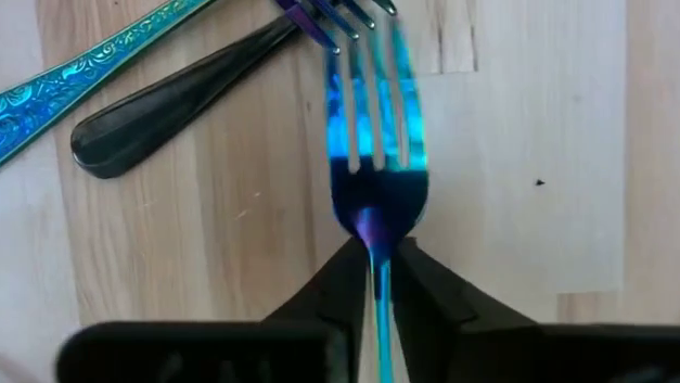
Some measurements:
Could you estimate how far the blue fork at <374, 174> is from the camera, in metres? 0.102
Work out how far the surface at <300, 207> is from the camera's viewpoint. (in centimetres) 10.6
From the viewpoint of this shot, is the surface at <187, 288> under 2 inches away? No.
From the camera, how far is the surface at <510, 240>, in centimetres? 10.7
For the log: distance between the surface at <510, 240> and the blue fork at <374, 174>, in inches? 1.8
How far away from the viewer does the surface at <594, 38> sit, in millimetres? 102
